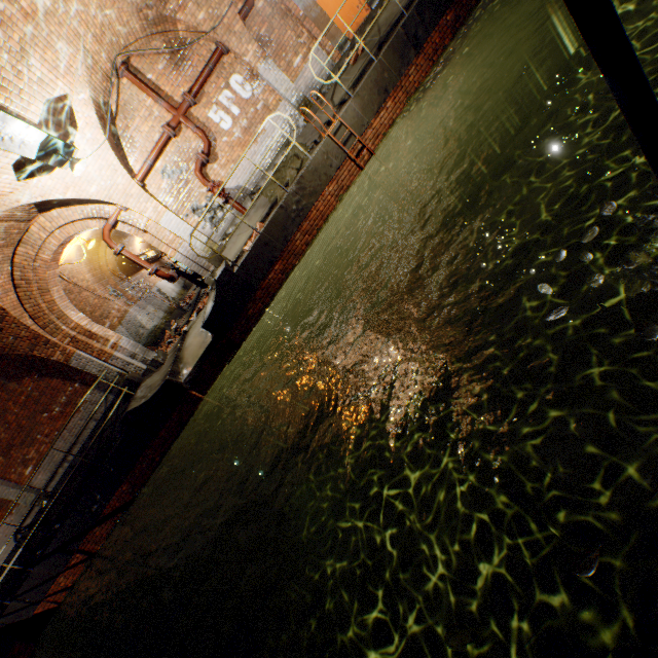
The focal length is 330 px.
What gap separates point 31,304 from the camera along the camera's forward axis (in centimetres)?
916

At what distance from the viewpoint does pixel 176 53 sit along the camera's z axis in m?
8.58

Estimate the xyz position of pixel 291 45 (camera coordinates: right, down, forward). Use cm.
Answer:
(-105, -796, 924)

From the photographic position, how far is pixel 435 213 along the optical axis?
9578mm

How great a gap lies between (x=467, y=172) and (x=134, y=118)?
9.24 metres

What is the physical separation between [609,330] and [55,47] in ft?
36.4

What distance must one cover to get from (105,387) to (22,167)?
255 inches

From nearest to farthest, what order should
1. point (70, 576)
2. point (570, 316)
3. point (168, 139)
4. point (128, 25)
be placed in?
point (570, 316), point (128, 25), point (168, 139), point (70, 576)

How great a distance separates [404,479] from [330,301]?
195 inches

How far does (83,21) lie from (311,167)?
4.94 m

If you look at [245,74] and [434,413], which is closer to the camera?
[434,413]

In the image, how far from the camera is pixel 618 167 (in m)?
7.35

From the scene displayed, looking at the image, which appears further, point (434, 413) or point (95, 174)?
point (95, 174)

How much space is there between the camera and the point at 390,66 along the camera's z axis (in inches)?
316

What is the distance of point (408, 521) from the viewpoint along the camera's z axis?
7.00m

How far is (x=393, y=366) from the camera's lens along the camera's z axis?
30.5 feet

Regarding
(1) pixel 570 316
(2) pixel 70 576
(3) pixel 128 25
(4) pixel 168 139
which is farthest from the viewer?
(2) pixel 70 576

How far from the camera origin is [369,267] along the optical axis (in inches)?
373

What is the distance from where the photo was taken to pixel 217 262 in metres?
9.80

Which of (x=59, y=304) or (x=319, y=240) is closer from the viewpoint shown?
(x=319, y=240)

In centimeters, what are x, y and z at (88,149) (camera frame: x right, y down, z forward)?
(-575, -430, 788)

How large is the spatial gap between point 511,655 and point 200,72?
44.3 ft

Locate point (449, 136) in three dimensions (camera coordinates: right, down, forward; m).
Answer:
(3.31, -5.29, 9.02)
